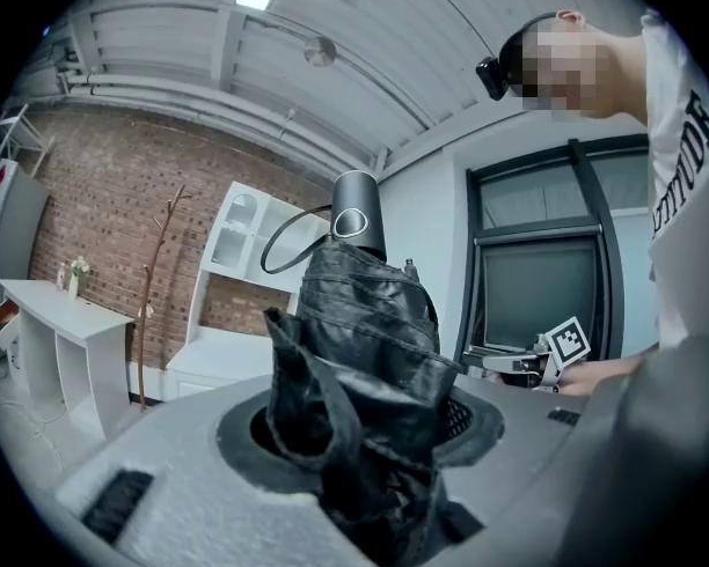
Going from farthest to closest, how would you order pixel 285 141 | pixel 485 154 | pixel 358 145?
pixel 358 145, pixel 285 141, pixel 485 154

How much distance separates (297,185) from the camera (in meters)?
1.630

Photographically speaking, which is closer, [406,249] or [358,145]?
[406,249]

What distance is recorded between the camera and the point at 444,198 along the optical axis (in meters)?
1.160

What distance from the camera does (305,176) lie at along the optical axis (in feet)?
5.512

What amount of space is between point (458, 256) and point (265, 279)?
1.446 m

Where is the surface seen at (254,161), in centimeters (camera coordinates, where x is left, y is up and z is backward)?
(98.3, 119.2, -137.6)

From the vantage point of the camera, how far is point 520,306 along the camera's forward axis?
3.196 ft

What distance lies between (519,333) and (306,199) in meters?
2.225

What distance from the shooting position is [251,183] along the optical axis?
1.383 meters

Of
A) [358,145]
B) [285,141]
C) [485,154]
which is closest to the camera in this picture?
[485,154]

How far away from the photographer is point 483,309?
117.3 cm

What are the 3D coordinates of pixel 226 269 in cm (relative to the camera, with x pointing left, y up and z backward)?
(85.5, 9.7, -102.5)

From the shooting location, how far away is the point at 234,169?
128.1 cm

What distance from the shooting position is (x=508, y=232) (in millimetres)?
956

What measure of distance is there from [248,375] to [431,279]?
49.83 inches

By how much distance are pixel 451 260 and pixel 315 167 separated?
5.511 feet

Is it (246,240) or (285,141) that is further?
(285,141)

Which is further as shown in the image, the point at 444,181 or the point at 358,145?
the point at 358,145

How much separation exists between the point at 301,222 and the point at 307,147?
73.1cm

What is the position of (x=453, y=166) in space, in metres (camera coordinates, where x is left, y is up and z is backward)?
(-0.790, 0.950, -1.134)

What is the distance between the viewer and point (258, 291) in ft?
4.710

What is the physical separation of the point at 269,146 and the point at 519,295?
2588mm
